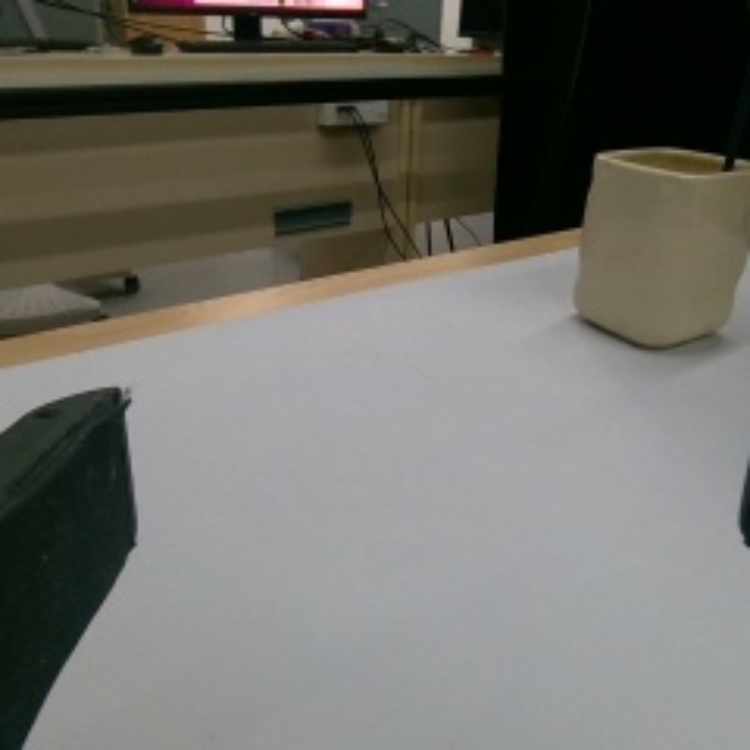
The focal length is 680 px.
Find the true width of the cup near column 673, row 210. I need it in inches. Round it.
4
